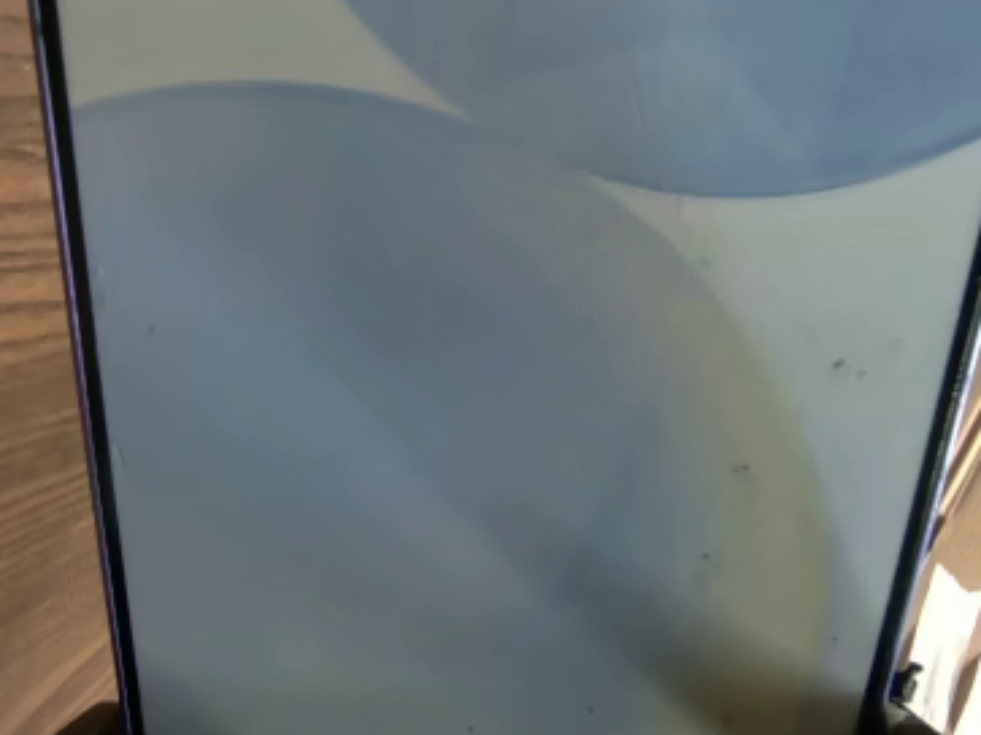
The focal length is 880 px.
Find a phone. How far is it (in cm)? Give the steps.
Location: (539, 220)
Opposite edges: (90, 440), (947, 440)
Span in the image = 947 - 90 = 857 px
True span ~ 7.1 cm
Depth = focal length * true span / span in the image = 880 * 7.1 / 857 = 7.3 cm
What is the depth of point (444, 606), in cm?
7.9
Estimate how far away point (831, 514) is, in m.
0.074
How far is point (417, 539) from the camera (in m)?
0.076
